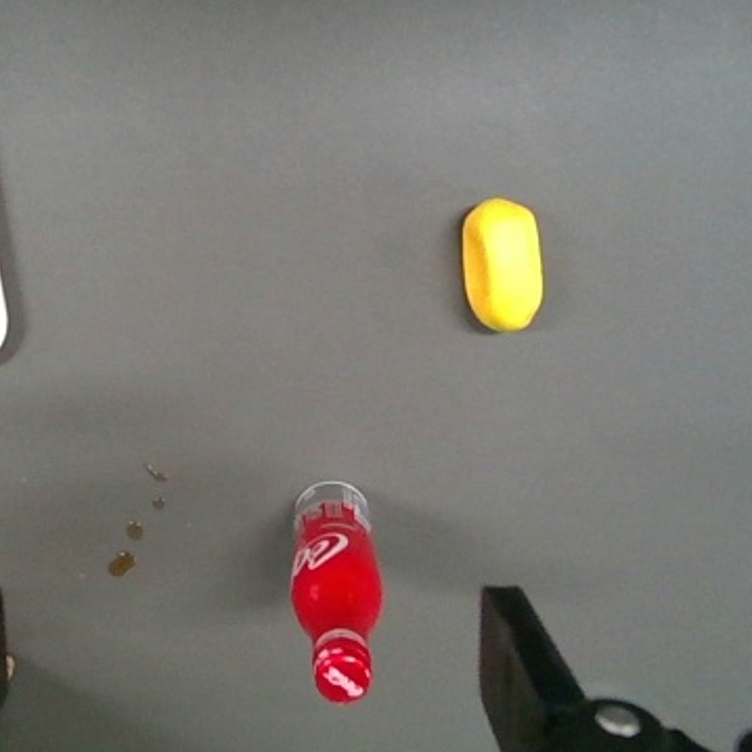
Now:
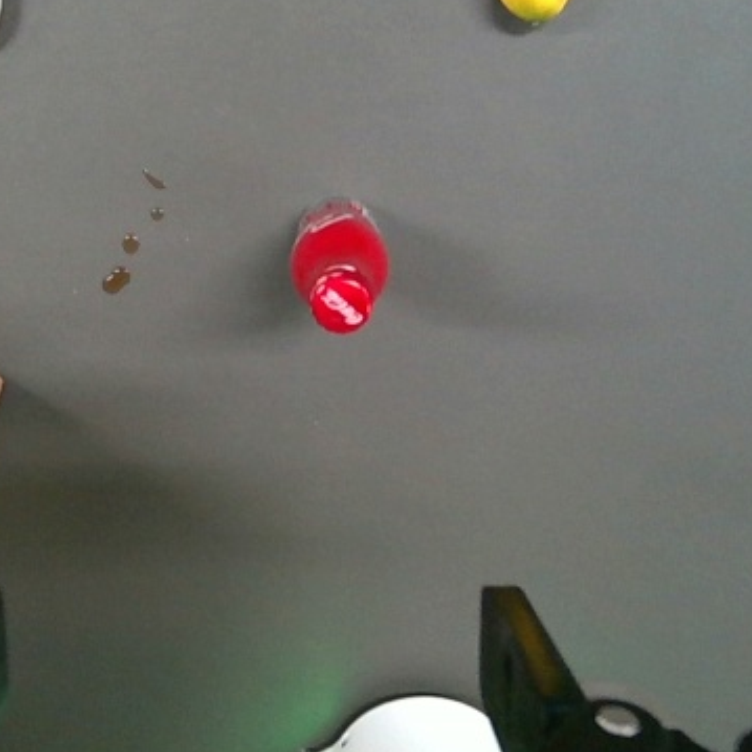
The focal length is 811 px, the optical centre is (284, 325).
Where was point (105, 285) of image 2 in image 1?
[111, 569]
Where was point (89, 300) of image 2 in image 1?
[95, 582]
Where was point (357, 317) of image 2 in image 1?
[358, 690]
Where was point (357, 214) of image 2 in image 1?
[350, 522]
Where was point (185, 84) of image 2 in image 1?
[182, 388]
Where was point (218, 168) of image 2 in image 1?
[216, 461]
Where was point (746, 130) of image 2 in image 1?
[706, 410]
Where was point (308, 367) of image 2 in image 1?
hidden
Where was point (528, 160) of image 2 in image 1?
[507, 443]
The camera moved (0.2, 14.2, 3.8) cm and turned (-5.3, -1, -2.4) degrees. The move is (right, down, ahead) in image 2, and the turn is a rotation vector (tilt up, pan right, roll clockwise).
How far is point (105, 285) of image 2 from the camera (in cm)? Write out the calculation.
Match in image 1: (111, 569)
Lens distortion: small
With the camera's turn undone = (111, 569) rotated by (5.3, 1, 2.4) degrees = (121, 482)
Disparity in y = 482 - 285 = 197 px
Pixels from centre = 482 - 325 = 157 px
Depth = (focal length · move down - pixels from centre · move ahead) / disparity = (811 · 14.2 - 157 · 3.8) / 197 = (11516.2 - 596.6) / 197 = 10919.6 / 197 = 55.4 cm
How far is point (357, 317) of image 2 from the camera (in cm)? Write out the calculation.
Match in image 1: (358, 690)
Lens distortion: small
With the camera's turn undone = (358, 690) rotated by (5.3, 1, 2.4) degrees = (356, 607)
Disparity in y = 607 - 317 = 290 px
Pixels from centre = 607 - 325 = 282 px
Depth = (focal length · move down - pixels from centre · move ahead) / disparity = (811 · 14.2 - 282 · 3.8) / 290 = (11516.2 - 1071.6) / 290 = 10444.6 / 290 = 36.0 cm
